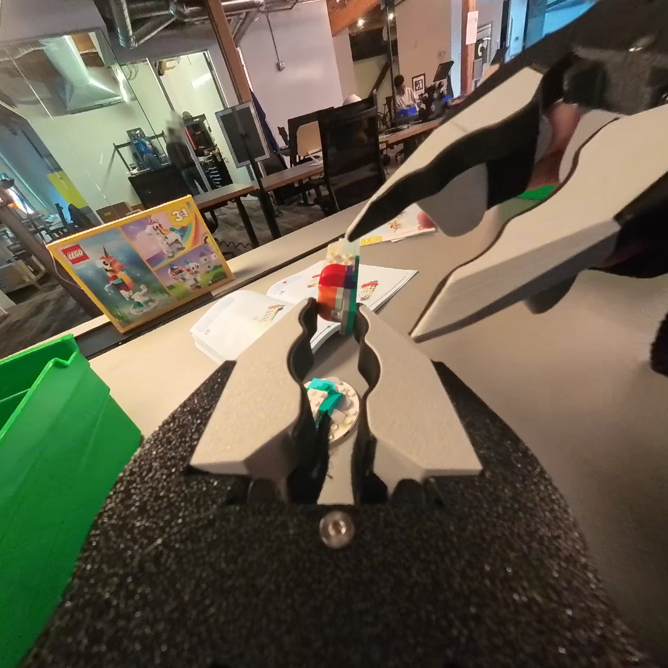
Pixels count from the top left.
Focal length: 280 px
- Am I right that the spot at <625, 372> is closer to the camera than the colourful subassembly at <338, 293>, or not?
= No
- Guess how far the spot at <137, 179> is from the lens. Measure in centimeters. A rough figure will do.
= 259
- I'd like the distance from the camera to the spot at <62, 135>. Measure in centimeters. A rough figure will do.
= 427
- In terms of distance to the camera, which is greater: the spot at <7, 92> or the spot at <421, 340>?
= spot at <7, 92>
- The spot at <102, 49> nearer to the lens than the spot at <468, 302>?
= No
